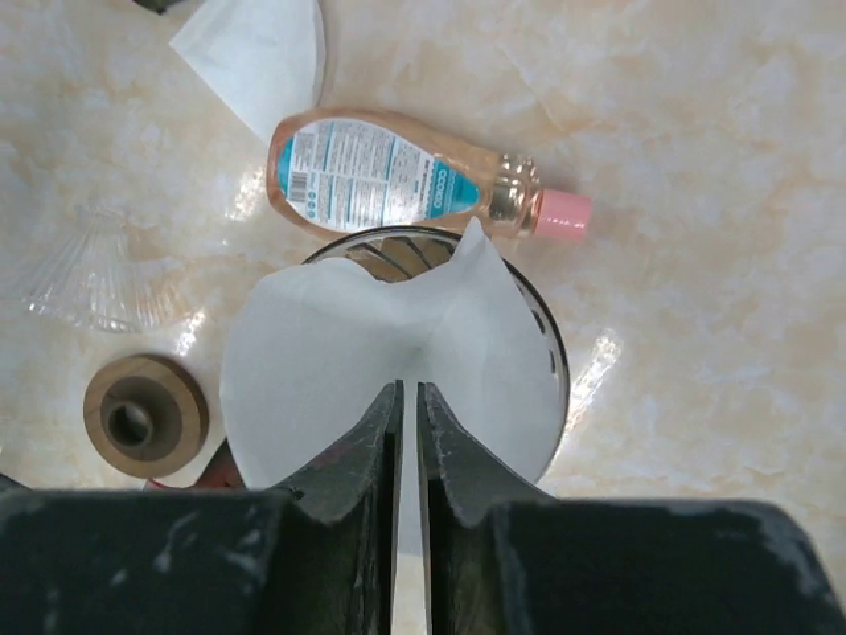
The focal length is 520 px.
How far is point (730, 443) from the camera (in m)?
0.365
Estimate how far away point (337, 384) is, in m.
0.157
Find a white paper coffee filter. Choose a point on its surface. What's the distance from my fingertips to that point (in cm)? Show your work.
Where the fingertips would meet: at (409, 392), depth ≈ 14.9 cm
White paper coffee filter: at (321, 334), depth ≈ 15.4 cm
Forward = object depth − fingertip depth = 15.4 − 14.9 = 0.5 cm
Right of the fingertips ≈ -2.6 cm
Down from the fingertips ≈ -1.7 cm
Distance = √(forward² + right² + down²) = √(0.5² + (-2.6)² + (-1.7)²) = 3.1 cm
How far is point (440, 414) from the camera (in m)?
0.114
